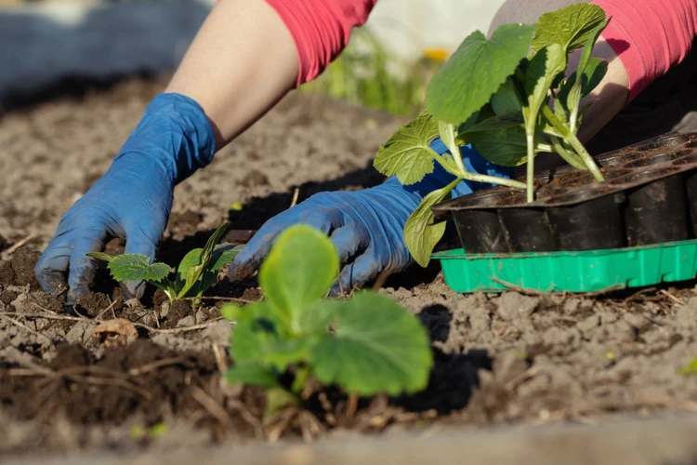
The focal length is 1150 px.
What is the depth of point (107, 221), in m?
0.872
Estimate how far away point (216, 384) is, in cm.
66.5
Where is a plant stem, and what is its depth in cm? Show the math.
Location: (573, 142)
Endpoints: (543, 106), (604, 179)
Size in pixels = √((604 - 543)² + (179 - 106)²) = 95 px
Real size ≈ 6.4 cm
Depth = focal length × real size / size in pixels = 1150 × 6.4 / 95 = 77.5 cm
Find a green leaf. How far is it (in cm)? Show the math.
Location: (374, 349)
Endpoints: (312, 348), (430, 350)
Size in pixels = √((430 - 312)² + (350 - 348)²) = 118 px
Real size ≈ 6.2 cm
Depth = focal length × real size / size in pixels = 1150 × 6.2 / 118 = 60.4 cm
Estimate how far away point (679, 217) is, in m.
0.746
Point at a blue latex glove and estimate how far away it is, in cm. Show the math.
Location: (362, 223)
Endpoints: (229, 273), (510, 170)
Size in pixels = √((510 - 229)² + (273 - 170)²) = 299 px
Real size ≈ 21.7 cm
Depth = focal length × real size / size in pixels = 1150 × 21.7 / 299 = 83.5 cm
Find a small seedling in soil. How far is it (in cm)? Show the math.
Location: (322, 329)
Endpoints: (227, 305), (429, 370)
Size in pixels = √((429 - 227)² + (370 - 305)²) = 212 px
Real size ≈ 11.4 cm
Depth = focal length × real size / size in pixels = 1150 × 11.4 / 212 = 61.8 cm
